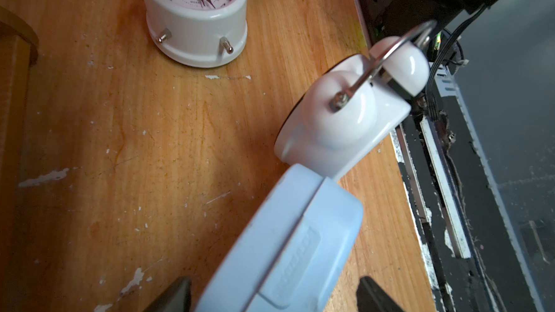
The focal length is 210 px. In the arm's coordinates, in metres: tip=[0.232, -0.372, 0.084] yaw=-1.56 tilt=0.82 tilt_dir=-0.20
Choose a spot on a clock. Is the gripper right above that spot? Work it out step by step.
Clock: pixel (195, 15)
Going straight down, the gripper lands at: (271, 285)
Error right in the image: about -0.053 m
Error up in the image: about 0.166 m
Image right, in the arm's axes = (cos(yaw), sin(yaw)) = (cos(-1.56), sin(-1.56)) = (0.011, -1.000)
Image up, in the arm's axes = (-sin(yaw), cos(yaw)) = (1.000, 0.011)
Move = error right * image right + error up * image up = -0.053 * (0.011, -1.000) + 0.166 * (1.000, 0.011) = (0.165, 0.055) m
Target = tip + move = (0.232, -0.372) + (0.165, 0.055) = (0.397, -0.317) m
Distance to move = sqrt(0.165^2 + 0.055^2) = 0.174 m
Lined up (within 0.02 m)? 0.174 >= 0.02, so no
